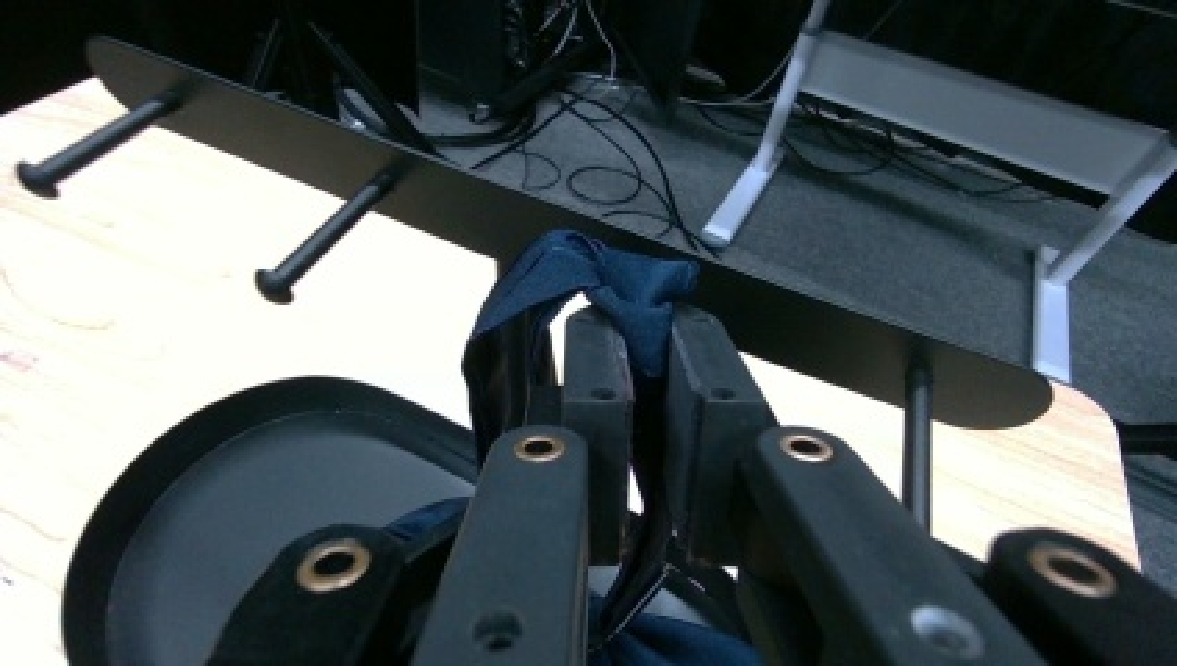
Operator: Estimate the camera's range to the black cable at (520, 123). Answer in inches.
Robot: 65.7 in.
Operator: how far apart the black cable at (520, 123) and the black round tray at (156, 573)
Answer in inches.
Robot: 61.9 in.
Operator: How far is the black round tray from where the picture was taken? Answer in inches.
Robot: 10.1 in.
